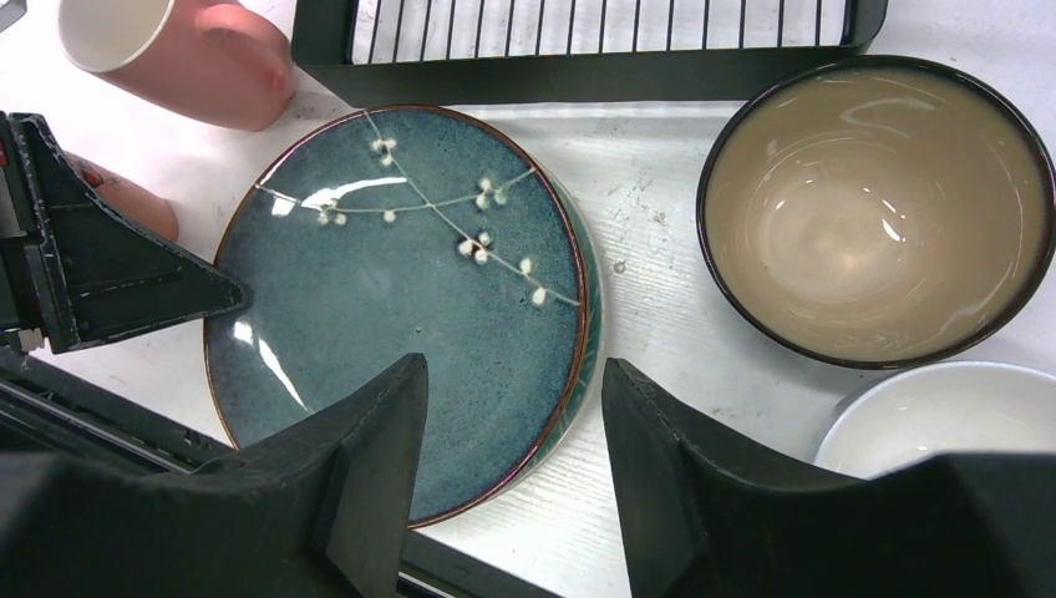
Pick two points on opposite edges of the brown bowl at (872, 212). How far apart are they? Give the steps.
True span ≈ 12.2 cm
Edges: (876, 56), (876, 368)
Span in pixels = 368 - 56 = 312 px
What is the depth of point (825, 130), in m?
0.235
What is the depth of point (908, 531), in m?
0.037
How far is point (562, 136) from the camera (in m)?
0.314
